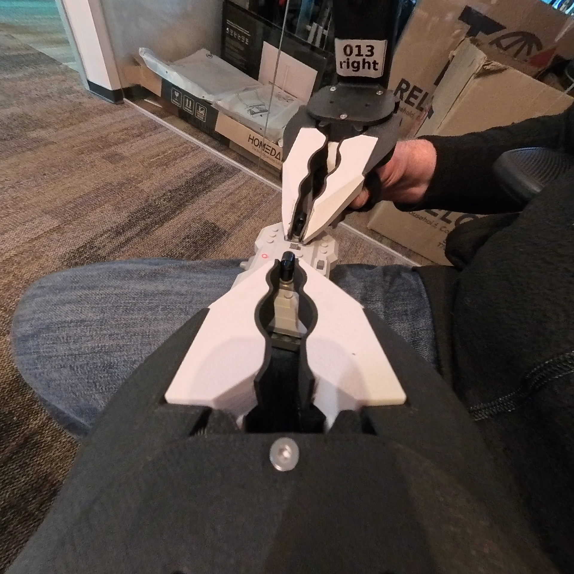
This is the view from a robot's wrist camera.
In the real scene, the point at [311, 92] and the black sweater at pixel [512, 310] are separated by 2.027 metres, point to point.
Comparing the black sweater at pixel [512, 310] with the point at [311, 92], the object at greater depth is the point at [311, 92].
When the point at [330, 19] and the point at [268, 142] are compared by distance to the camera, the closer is the point at [268, 142].
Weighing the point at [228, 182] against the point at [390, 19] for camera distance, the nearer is the point at [390, 19].
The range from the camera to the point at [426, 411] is 0.060 metres.
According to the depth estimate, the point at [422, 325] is 0.173 metres from the camera.
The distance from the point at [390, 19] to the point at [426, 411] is 0.238 metres.
